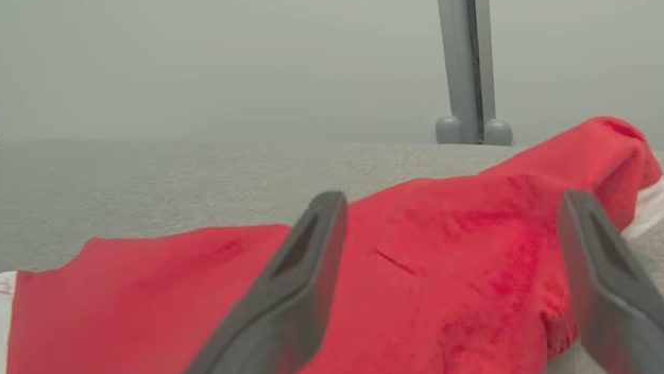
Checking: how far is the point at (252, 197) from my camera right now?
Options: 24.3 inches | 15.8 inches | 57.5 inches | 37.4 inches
15.8 inches
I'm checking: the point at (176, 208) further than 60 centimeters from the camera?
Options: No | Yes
No
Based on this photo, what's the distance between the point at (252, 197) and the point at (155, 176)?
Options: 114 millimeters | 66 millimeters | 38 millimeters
114 millimeters
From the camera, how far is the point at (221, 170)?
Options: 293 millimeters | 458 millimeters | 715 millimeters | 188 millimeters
458 millimeters
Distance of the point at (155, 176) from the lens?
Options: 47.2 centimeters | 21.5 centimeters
47.2 centimeters
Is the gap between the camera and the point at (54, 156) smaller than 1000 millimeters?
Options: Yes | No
Yes
